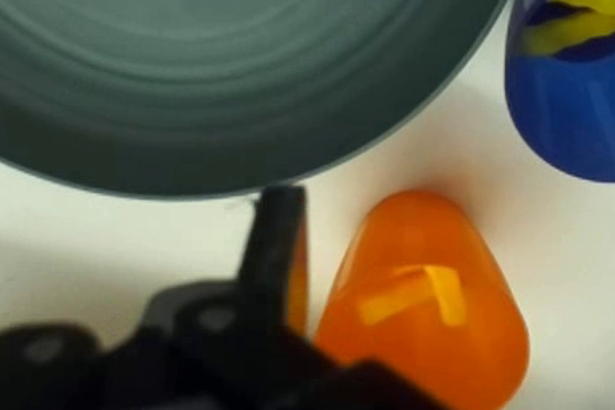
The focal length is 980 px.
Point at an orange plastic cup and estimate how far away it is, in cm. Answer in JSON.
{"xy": [424, 315], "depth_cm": 40.3}
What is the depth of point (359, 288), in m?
0.383
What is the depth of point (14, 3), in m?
0.358
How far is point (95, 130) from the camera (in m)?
0.357
